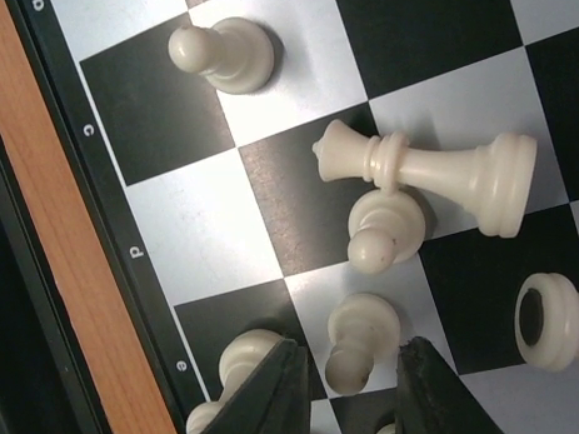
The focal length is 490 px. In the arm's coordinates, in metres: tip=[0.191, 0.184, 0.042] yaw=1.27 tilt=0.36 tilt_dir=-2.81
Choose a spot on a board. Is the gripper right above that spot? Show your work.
Board: pixel (458, 19)
Going straight down, the gripper lands at: (351, 364)
Gap right in the image ≈ 0.018 m
Gap up in the image ≈ 0.066 m
Image right, in the arm's axes = (cos(yaw), sin(yaw)) = (cos(1.27), sin(1.27)) = (0.296, 0.955)
Image up, in the arm's axes = (-sin(yaw), cos(yaw)) = (-0.955, 0.296)
Move = gap right × image right + gap up × image up = 0.018 × (0.296, 0.955) + 0.066 × (-0.955, 0.296) = (-0.058, 0.037) m
Goal = tip + move = (0.191, 0.184) + (-0.058, 0.037) = (0.133, 0.221) m
Length of the move = √((-0.058)² + 0.037²) = 0.069 m
Lined up (within 0.02 m)? 0.069 ≥ 0.02, so no
